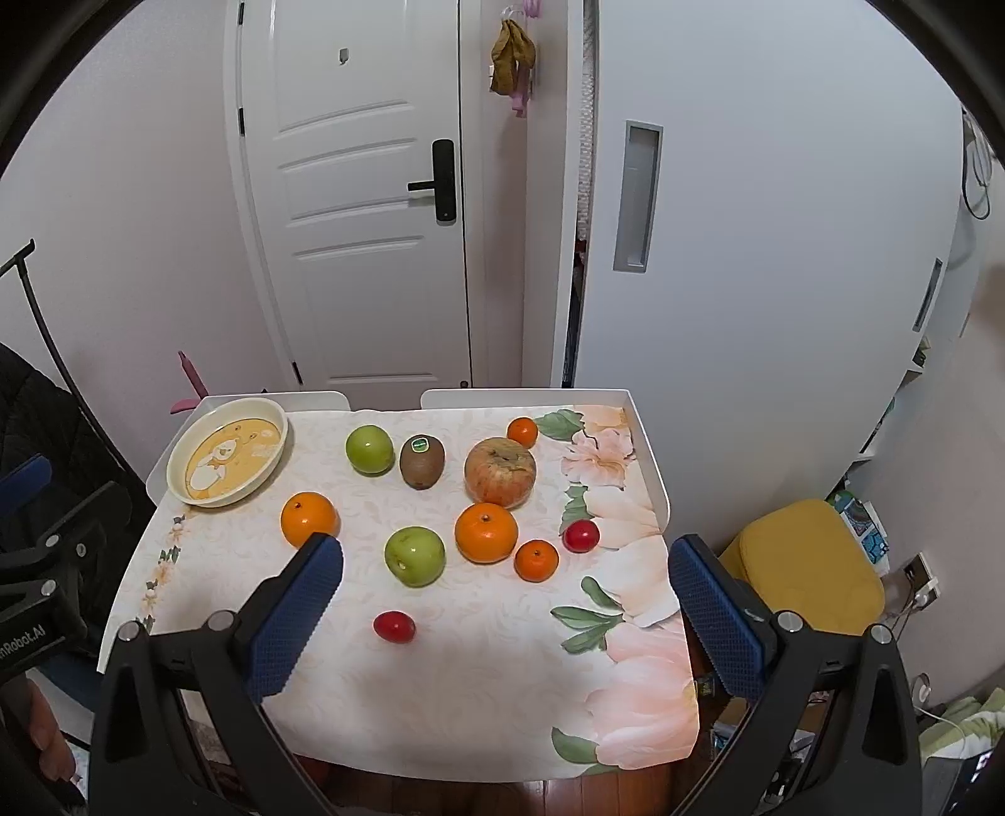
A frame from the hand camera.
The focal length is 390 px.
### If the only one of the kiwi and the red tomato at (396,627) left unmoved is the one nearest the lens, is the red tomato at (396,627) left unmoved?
Yes.

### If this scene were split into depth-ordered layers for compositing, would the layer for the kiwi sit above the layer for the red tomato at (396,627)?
No.

